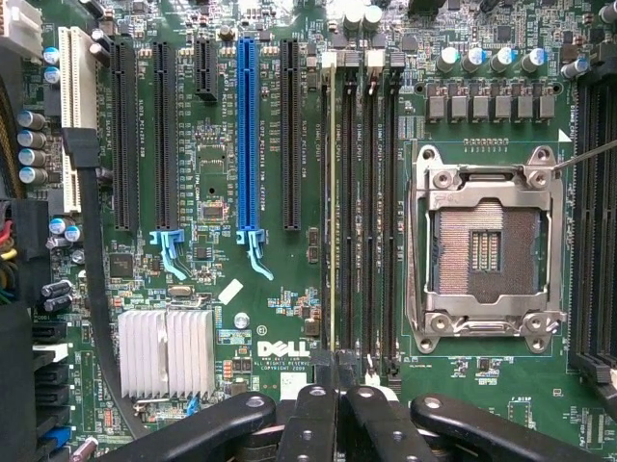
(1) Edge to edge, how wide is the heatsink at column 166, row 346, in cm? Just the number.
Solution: 4.5
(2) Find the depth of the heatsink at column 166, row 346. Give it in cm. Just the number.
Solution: 18.6
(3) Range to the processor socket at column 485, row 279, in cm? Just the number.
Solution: 18.5
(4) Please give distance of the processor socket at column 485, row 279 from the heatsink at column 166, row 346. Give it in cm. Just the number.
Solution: 16.0
